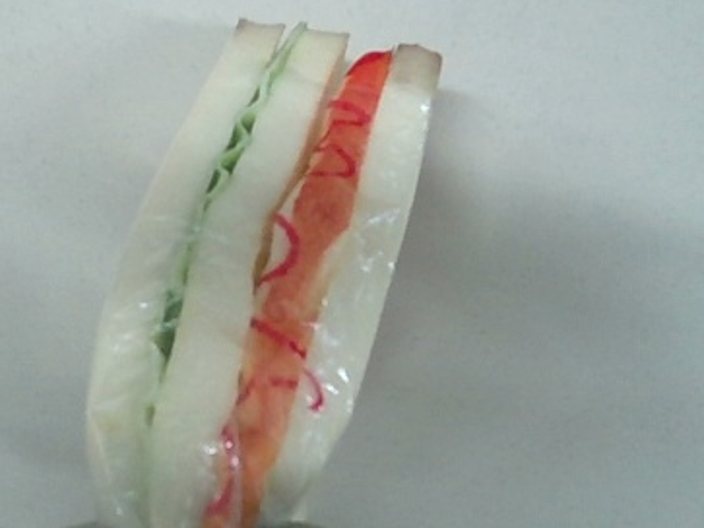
Point to the sandwich, then give the depth in millimetres.
Answer:
<260, 319>, 137 mm
What distance separates the spot at <144, 169> from the camera in millimetres?
Answer:
216
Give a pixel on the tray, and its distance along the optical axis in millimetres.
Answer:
tray not found
I'm wondering how far the spot at <340, 379> is from the spot at <121, 352>. Use millimetres.
Answer:
40
